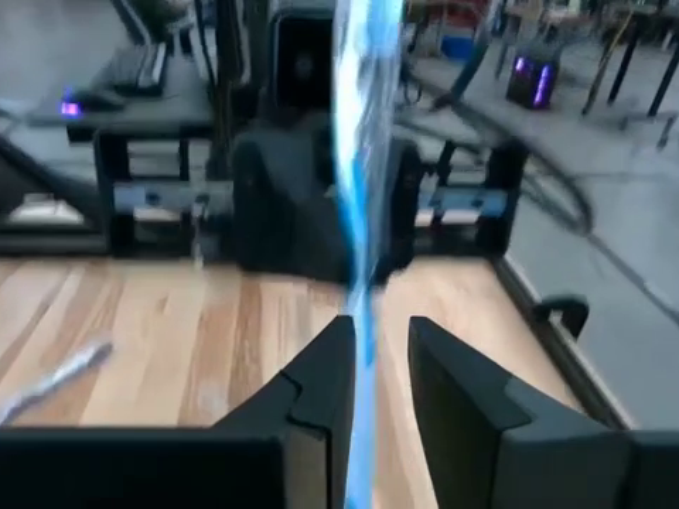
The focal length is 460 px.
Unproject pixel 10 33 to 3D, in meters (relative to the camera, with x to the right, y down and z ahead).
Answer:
(-2.959, -1.989, 4.090)

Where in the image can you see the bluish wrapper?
(360, 304)

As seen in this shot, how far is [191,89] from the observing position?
1067 mm

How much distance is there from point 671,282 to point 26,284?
2.574 m

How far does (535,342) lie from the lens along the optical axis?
1.795 ft

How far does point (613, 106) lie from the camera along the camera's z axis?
445.8 cm

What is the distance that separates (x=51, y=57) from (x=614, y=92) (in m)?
5.108

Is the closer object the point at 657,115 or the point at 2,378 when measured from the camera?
the point at 2,378

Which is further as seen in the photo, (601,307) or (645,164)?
(645,164)

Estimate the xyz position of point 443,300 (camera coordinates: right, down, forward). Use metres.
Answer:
(0.136, 0.060, 0.603)

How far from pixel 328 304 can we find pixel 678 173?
3849mm

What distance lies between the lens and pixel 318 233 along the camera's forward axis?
141 millimetres

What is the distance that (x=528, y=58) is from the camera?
14.580ft

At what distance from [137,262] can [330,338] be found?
59.6cm

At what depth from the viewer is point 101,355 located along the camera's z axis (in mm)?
480

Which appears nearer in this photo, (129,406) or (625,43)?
(129,406)

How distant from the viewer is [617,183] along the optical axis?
3.166m

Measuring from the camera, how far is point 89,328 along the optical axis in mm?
511
